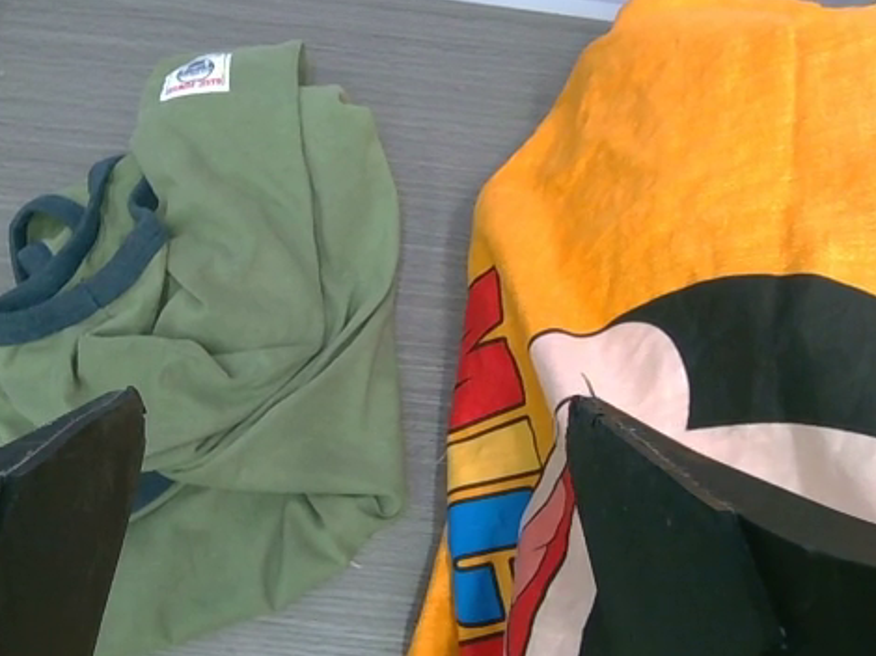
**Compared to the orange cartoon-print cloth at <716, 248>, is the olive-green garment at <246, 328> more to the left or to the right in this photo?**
Left

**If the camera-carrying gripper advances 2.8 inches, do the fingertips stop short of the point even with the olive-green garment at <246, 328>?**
Yep

